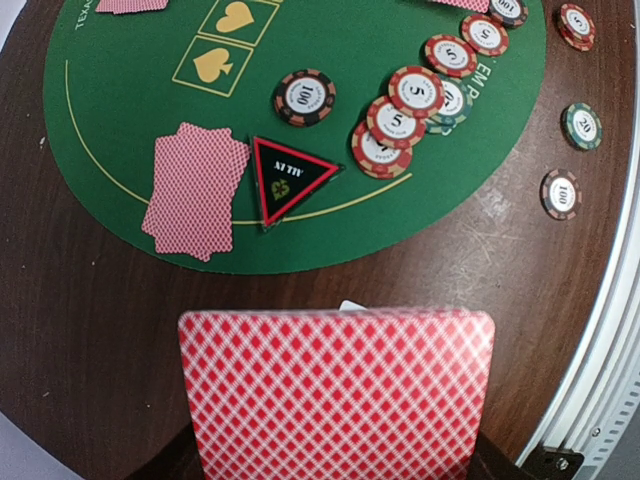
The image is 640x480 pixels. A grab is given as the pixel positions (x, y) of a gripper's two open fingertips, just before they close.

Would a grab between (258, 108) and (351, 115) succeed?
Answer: Yes

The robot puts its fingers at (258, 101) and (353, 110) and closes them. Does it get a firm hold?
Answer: Yes

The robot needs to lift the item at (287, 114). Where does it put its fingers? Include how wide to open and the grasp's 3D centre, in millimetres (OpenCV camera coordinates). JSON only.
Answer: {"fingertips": [[261, 115], [349, 87]], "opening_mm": 65, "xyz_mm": [-16, -104, 218]}

